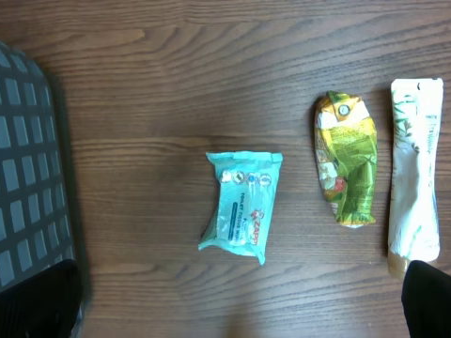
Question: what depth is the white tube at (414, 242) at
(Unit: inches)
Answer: Roughly 12.2 inches.

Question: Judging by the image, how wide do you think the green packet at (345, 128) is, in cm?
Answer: Roughly 6.4 centimetres.

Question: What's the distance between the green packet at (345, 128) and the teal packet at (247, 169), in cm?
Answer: Roughly 11.1 centimetres.

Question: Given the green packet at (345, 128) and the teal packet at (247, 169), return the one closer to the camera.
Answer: The green packet.

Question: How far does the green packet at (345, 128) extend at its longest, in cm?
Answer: Roughly 13.1 centimetres.

